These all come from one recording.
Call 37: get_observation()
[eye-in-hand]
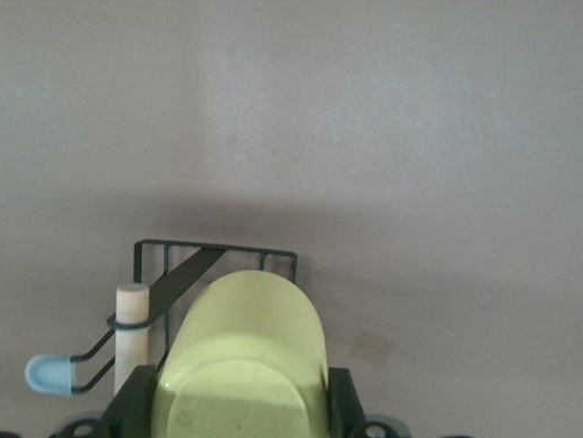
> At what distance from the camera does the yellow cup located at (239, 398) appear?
Roughly 13.5 cm
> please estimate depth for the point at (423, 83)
Roughly 33.3 cm
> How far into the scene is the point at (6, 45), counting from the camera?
Roughly 34.6 cm
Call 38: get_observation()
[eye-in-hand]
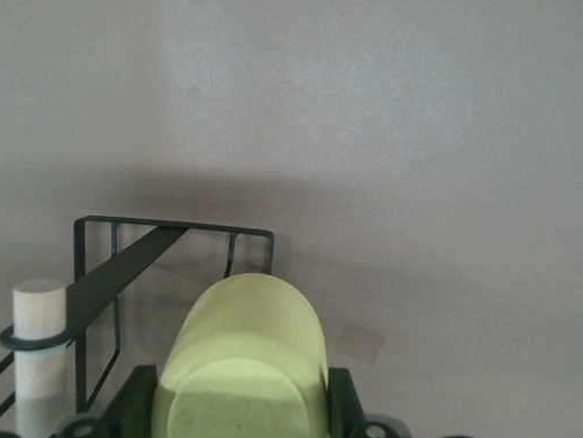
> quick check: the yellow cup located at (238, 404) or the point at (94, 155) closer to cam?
The yellow cup located at (238, 404)
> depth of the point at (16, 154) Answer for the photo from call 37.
Roughly 35.7 cm
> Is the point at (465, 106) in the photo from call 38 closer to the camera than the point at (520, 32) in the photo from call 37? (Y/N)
Y
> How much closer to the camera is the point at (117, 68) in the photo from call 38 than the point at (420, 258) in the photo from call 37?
7.2 cm
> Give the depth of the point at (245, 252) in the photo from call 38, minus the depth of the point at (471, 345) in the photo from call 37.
-5.7 cm
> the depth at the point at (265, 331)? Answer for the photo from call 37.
Roughly 14.7 cm
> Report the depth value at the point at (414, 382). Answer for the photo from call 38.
Roughly 31.3 cm
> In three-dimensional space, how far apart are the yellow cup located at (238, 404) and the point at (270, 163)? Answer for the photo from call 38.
Roughly 17.8 cm
